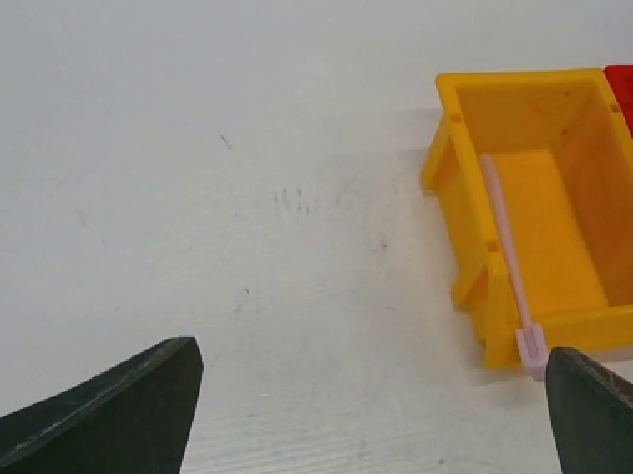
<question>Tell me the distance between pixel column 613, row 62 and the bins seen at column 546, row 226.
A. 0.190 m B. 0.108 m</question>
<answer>A</answer>
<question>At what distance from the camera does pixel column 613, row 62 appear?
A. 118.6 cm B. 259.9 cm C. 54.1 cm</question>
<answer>C</answer>
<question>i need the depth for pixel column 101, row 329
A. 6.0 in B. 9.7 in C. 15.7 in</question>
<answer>C</answer>
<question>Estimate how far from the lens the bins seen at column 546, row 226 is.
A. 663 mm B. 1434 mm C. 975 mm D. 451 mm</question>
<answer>D</answer>
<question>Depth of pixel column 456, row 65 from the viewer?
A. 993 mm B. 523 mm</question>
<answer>B</answer>
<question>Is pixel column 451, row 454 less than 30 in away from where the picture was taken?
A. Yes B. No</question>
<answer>A</answer>
